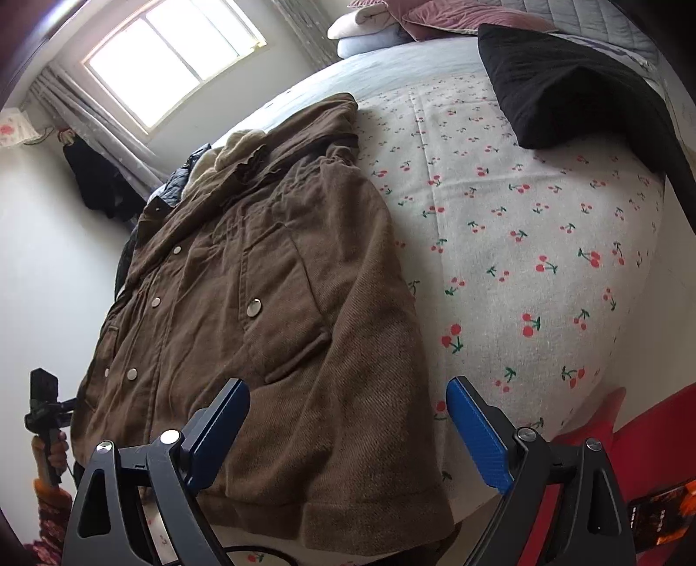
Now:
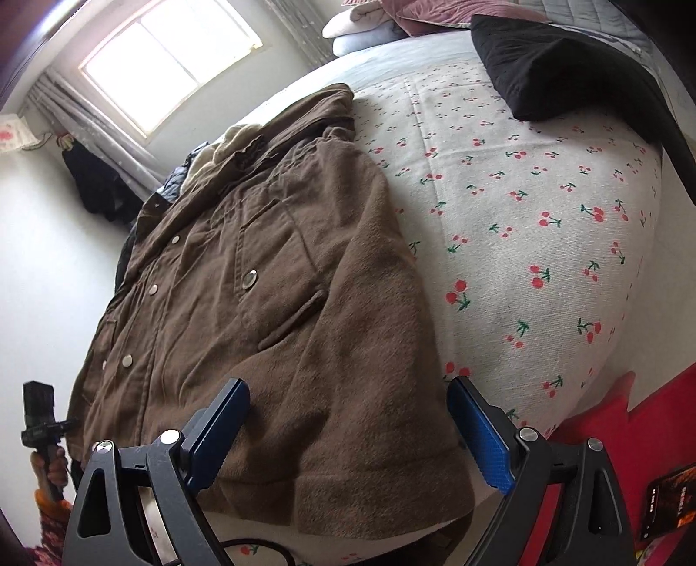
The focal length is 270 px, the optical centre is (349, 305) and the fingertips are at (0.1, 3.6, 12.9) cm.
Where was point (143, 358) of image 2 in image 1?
[148, 373]
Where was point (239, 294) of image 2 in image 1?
[244, 321]
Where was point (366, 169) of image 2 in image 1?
[369, 200]
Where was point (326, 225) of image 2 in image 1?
[329, 259]
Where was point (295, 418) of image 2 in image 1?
[303, 454]
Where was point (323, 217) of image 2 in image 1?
[326, 249]
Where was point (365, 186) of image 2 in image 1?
[368, 220]
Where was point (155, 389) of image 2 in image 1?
[162, 405]
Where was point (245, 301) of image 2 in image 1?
[251, 333]
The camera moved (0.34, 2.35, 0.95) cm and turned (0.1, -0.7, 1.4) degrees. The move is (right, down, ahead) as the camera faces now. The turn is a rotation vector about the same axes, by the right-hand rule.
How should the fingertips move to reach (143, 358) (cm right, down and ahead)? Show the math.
Match in image 1: (148, 373)
Lens distortion: too large to triangulate
Estimated depth ≈ 21.9 cm
Right of the camera ≈ -21.6 cm
Down from the camera ≈ 5.6 cm
From the fingertips = (right, down, depth) - fingertips = (-21.6, 5.6, 21.9) - (0.1, 3.6, 12.9) = (-21.7, 2.0, 9.0) cm
Between the fingers? no
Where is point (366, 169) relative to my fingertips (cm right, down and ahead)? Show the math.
Match in image 1: (369, 200)
Lens distortion: too large to triangulate
Estimated depth ≈ 18.8 cm
Right of the camera ≈ 1.3 cm
Down from the camera ≈ -10.4 cm
From the fingertips = (right, down, depth) - fingertips = (1.3, -10.4, 18.8) - (0.1, 3.6, 12.9) = (1.2, -14.0, 5.9) cm
Between the fingers? no
